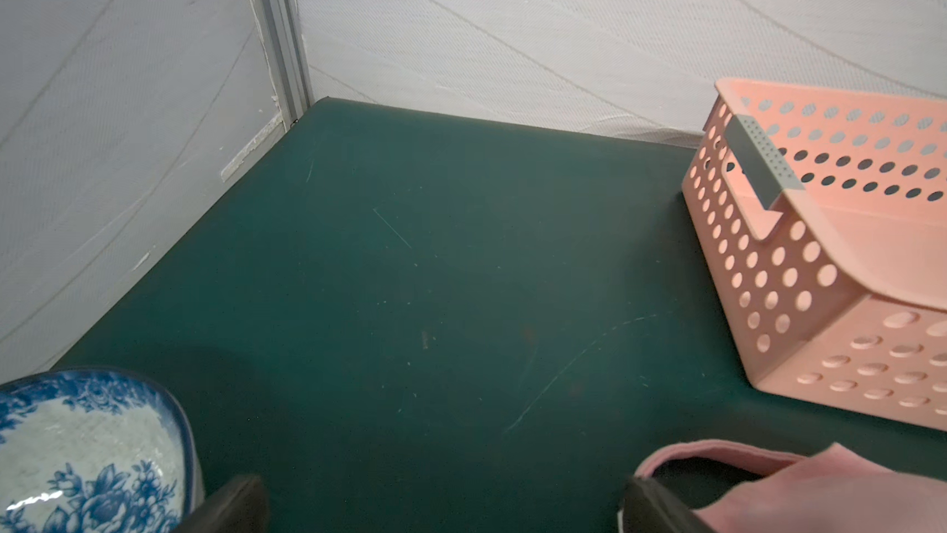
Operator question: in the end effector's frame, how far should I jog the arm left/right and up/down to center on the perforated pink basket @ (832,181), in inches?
Shift 12.2 inches to the right and 1.0 inches up.
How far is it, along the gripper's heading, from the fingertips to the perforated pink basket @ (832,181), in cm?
23.5 centimetres more.
